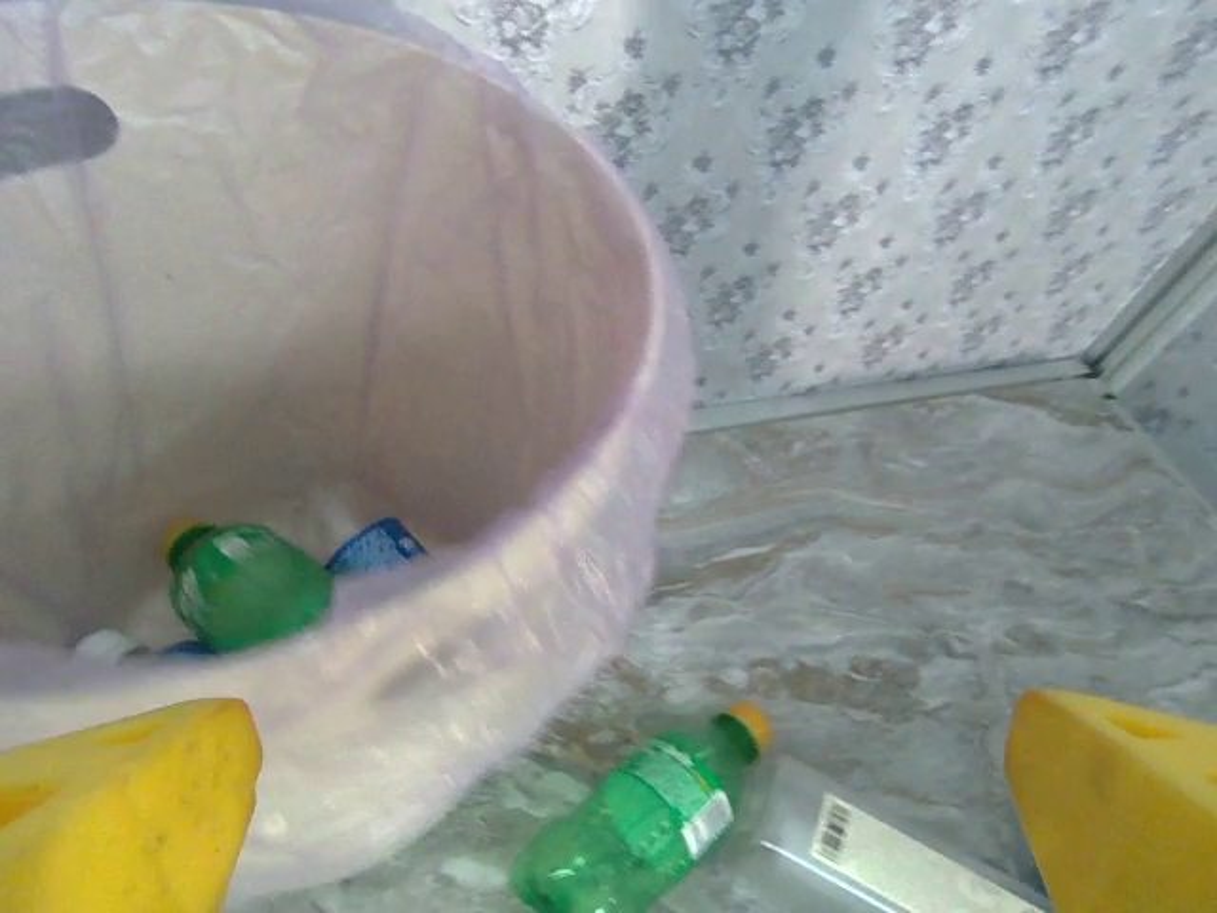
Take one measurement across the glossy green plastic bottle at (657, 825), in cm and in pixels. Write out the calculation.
True size: about 5.6 cm
Edge pixels: (613, 772), (691, 866)
Size in the image = sqrt((691 - 613)^2 + (866 - 772)^2) = 122 px
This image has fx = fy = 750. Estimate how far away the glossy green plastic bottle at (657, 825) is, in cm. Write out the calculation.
Distance from the camera = focal length * true size / size in the image = 750 * 5.6 / 122 = 34.4 cm
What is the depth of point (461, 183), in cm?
29.7
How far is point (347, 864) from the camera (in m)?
0.18
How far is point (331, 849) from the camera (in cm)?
17.4
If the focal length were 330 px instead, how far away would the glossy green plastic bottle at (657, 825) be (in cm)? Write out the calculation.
Distance from the camera = focal length * true size / size in the image = 330 * 5.6 / 122 = 15.1 cm
